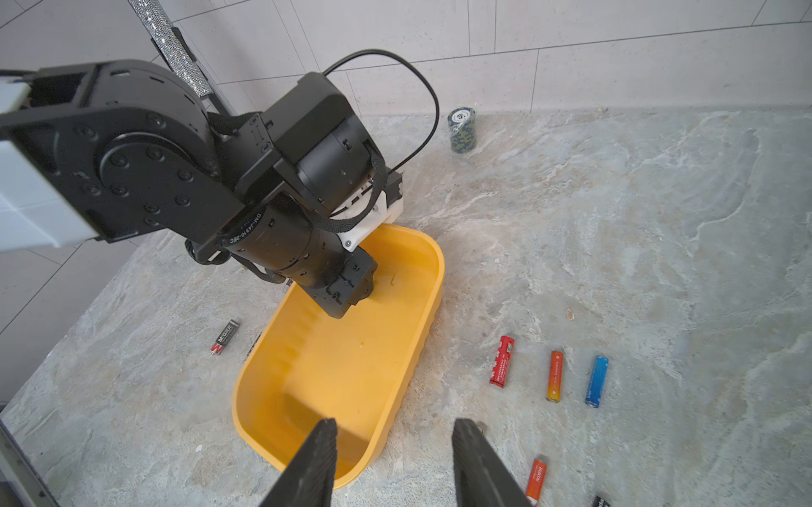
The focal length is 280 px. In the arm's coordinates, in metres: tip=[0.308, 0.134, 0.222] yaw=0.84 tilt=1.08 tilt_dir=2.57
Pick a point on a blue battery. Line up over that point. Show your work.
Blue battery: at (602, 363)
Going straight down, the gripper lands at: (459, 460)
Gap right in the image ≈ 0.139 m
Gap up in the image ≈ 0.070 m
Image right, in the arm's axes = (cos(yaw), sin(yaw)) = (cos(0.84), sin(0.84)) = (0.667, 0.745)
Image up, in the arm's axes = (-sin(yaw), cos(yaw)) = (-0.745, 0.667)
Move = gap right × image right + gap up × image up = 0.139 × (0.667, 0.745) + 0.070 × (-0.745, 0.667) = (0.041, 0.150) m
Target = tip + move = (0.308, 0.134) + (0.041, 0.150) = (0.349, 0.284) m
Length of the move = √(0.041² + 0.150²) = 0.156 m
Lined up before moving (within 0.02 m)? 0.156 ≥ 0.02, so no
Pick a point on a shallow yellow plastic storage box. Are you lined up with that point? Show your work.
Shallow yellow plastic storage box: at (325, 366)
Going straight down, the gripper lands at: (459, 460)
Gap right in the image ≈ -0.149 m
Gap up in the image ≈ 0.090 m
Image right, in the arm's axes = (cos(yaw), sin(yaw)) = (cos(0.84), sin(0.84)) = (0.667, 0.745)
Image up, in the arm's axes = (-sin(yaw), cos(yaw)) = (-0.745, 0.667)
Move = gap right × image right + gap up × image up = -0.149 × (0.667, 0.745) + 0.090 × (-0.745, 0.667) = (-0.166, -0.051) m
Target = tip + move = (0.308, 0.134) + (-0.166, -0.051) = (0.142, 0.083) m
Length of the move = √((-0.166)² + (-0.051)²) = 0.174 m
Lined up (within 0.02 m)? 0.174 ≥ 0.02, so no
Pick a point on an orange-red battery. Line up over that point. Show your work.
Orange-red battery: at (556, 360)
Going straight down, the gripper lands at: (459, 460)
Gap right in the image ≈ 0.103 m
Gap up in the image ≈ 0.074 m
Image right, in the arm's axes = (cos(yaw), sin(yaw)) = (cos(0.84), sin(0.84)) = (0.667, 0.745)
Image up, in the arm's axes = (-sin(yaw), cos(yaw)) = (-0.745, 0.667)
Move = gap right × image right + gap up × image up = 0.103 × (0.667, 0.745) + 0.074 × (-0.745, 0.667) = (0.014, 0.126) m
Target = tip + move = (0.308, 0.134) + (0.014, 0.126) = (0.322, 0.260) m
Length of the move = √(0.014² + 0.126²) = 0.127 m
Lined up before moving (within 0.02 m)? 0.127 ≥ 0.02, so no
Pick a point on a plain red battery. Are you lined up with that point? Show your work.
Plain red battery: at (506, 344)
Going straight down, the gripper lands at: (459, 460)
Gap right in the image ≈ 0.060 m
Gap up in the image ≈ 0.092 m
Image right, in the arm's axes = (cos(yaw), sin(yaw)) = (cos(0.84), sin(0.84)) = (0.667, 0.745)
Image up, in the arm's axes = (-sin(yaw), cos(yaw)) = (-0.745, 0.667)
Move = gap right × image right + gap up × image up = 0.060 × (0.667, 0.745) + 0.092 × (-0.745, 0.667) = (-0.029, 0.106) m
Target = tip + move = (0.308, 0.134) + (-0.029, 0.106) = (0.279, 0.240) m
Length of the move = √((-0.029)² + 0.106²) = 0.110 m
Lined up (within 0.02 m)? 0.110 ≥ 0.02, so no
